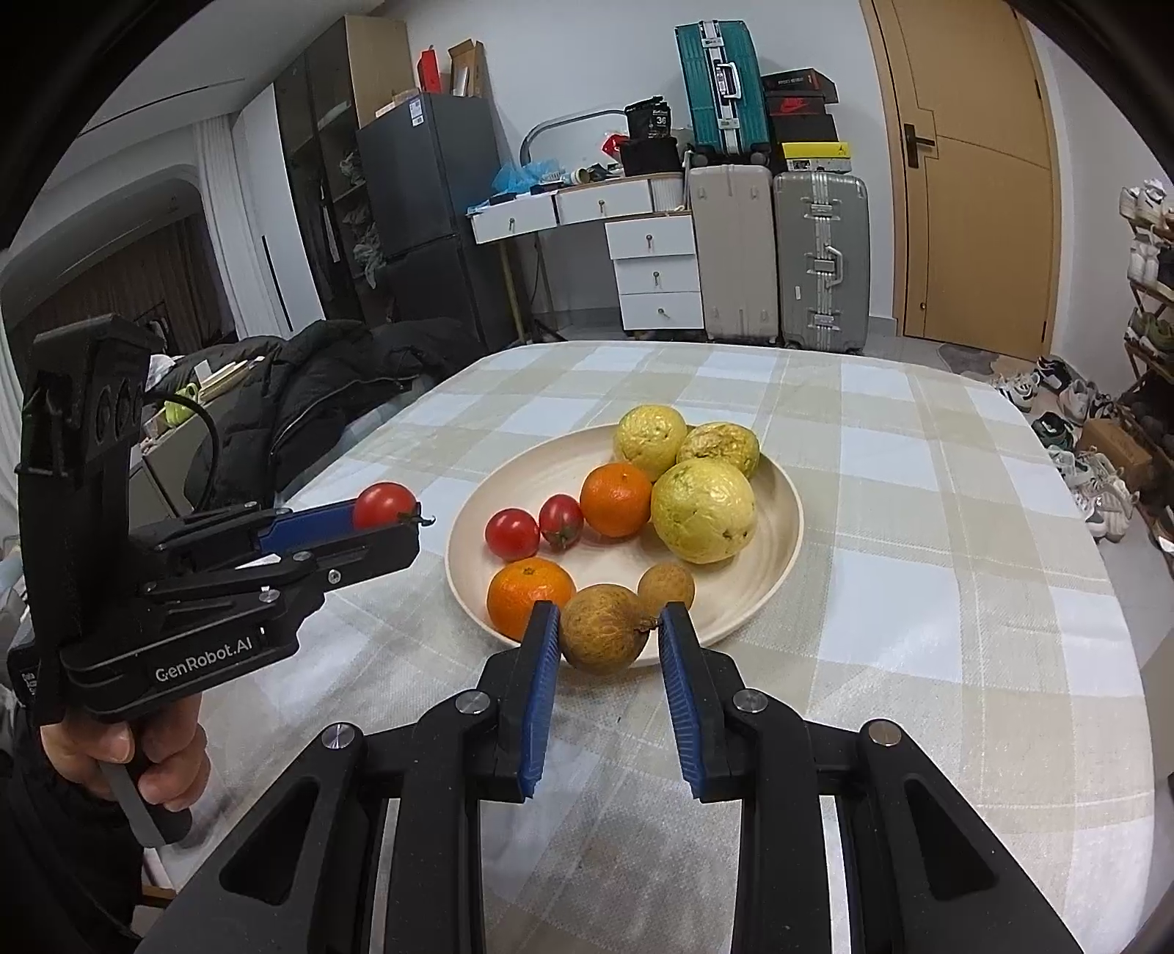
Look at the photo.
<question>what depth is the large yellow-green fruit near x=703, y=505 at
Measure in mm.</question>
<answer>Around 216 millimeters.</answer>
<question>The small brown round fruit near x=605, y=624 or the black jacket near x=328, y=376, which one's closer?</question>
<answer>The small brown round fruit is nearer the lens.</answer>
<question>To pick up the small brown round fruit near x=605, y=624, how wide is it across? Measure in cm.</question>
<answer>I'd estimate 2.7 centimeters.</answer>
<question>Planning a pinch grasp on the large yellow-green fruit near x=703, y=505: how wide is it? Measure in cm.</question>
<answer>About 5.3 centimeters.</answer>
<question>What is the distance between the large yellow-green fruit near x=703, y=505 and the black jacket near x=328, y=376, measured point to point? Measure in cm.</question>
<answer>The distance is about 77.9 centimeters.</answer>
